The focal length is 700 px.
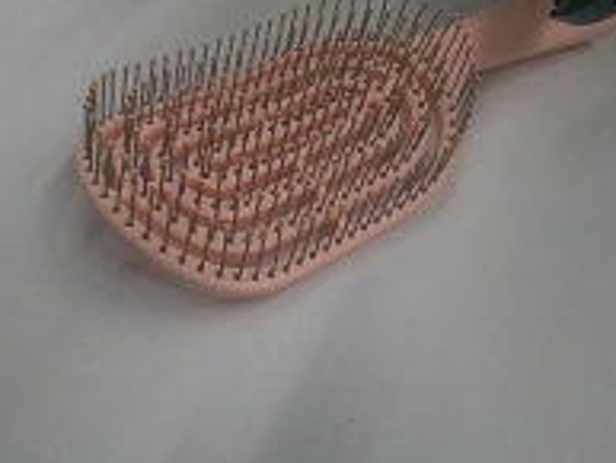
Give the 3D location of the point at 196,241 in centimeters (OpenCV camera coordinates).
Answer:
(-2.8, 0.2, 17.1)

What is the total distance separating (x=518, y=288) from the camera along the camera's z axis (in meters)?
0.205

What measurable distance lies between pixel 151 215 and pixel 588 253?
0.133 m

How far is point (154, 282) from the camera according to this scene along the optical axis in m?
0.179

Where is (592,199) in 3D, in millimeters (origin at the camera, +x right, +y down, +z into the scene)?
(91, -11, 235)

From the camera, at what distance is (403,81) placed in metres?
0.222

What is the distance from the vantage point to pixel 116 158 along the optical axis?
0.589 ft

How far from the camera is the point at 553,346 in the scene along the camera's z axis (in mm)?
196

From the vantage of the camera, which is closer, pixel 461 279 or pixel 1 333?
pixel 1 333

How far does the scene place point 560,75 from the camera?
0.895ft

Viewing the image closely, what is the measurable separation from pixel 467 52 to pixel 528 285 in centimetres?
8.2

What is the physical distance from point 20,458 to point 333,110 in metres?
0.129

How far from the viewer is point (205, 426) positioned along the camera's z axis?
15.9 cm

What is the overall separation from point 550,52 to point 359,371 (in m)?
0.169

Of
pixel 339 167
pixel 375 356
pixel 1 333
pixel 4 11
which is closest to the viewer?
pixel 1 333

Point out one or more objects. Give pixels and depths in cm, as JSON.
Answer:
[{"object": "brush", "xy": [282, 145], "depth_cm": 20.1}]

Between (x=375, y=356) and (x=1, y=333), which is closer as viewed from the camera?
(x=1, y=333)

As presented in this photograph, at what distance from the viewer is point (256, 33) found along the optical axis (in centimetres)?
24.9
